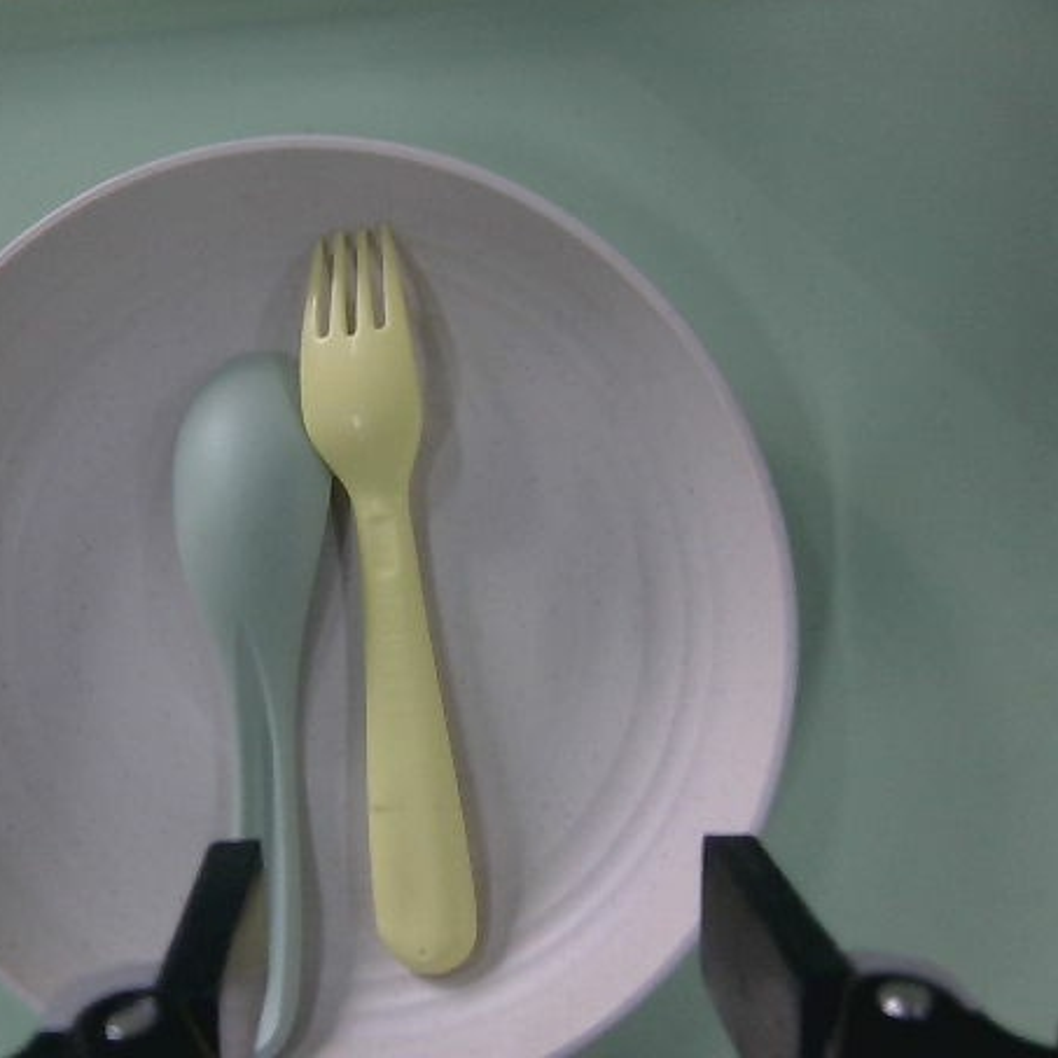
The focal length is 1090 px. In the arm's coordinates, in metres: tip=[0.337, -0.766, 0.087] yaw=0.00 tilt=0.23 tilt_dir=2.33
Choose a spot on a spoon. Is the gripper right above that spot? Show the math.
Spoon: at (251, 484)
Where the gripper would land: (514, 791)
Gap right in the picture ≈ -0.052 m
Gap up in the picture ≈ 0.066 m
Picture right, in the arm's axes = (cos(yaw), sin(yaw)) = (cos(0.00), sin(0.00)) = (1.000, 0.000)
Picture up, in the arm's axes = (-sin(yaw), cos(yaw)) = (0.000, 1.000)
Move = gap right * picture right + gap up * picture up = -0.052 * (1.000, 0.000) + 0.066 * (0.000, 1.000) = (-0.052, 0.066) m
Goal = tip + move = (0.337, -0.766) + (-0.052, 0.066) = (0.285, -0.700) m
Distance to move = sqrt((-0.052)^2 + 0.066^2) = 0.084 m
Lined up (within 0.02 m)? 0.084 >= 0.02, so no
